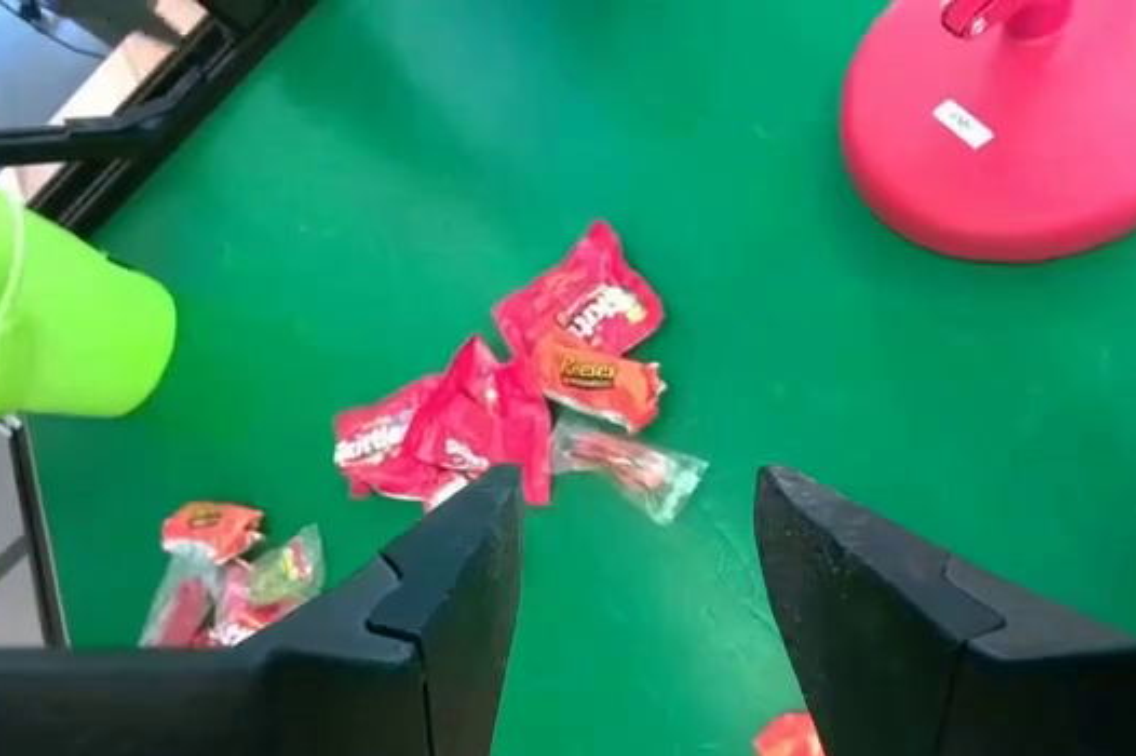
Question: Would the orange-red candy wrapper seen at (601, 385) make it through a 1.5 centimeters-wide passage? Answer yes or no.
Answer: no

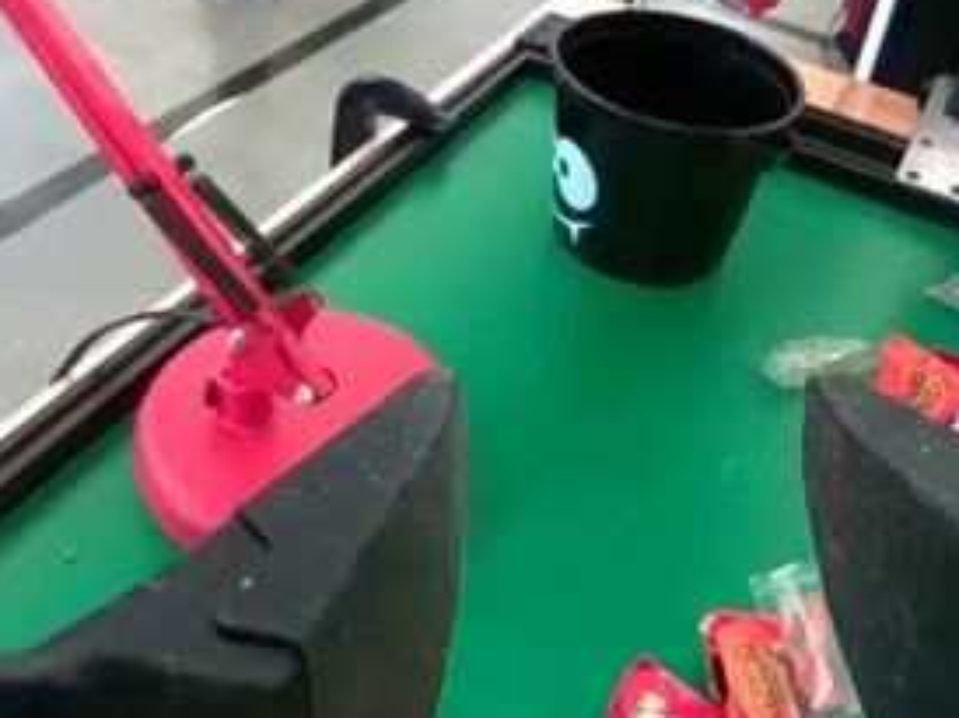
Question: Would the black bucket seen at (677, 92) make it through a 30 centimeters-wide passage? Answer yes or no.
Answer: yes

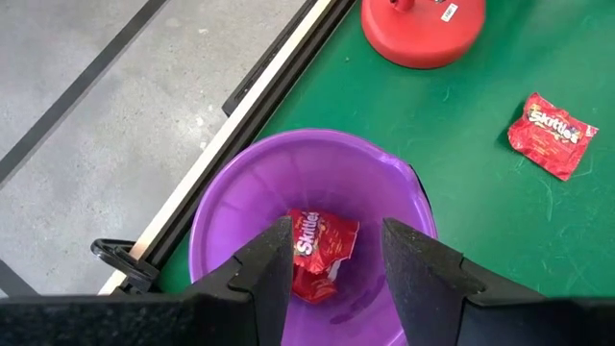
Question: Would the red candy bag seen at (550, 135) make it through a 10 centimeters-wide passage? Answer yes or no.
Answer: yes

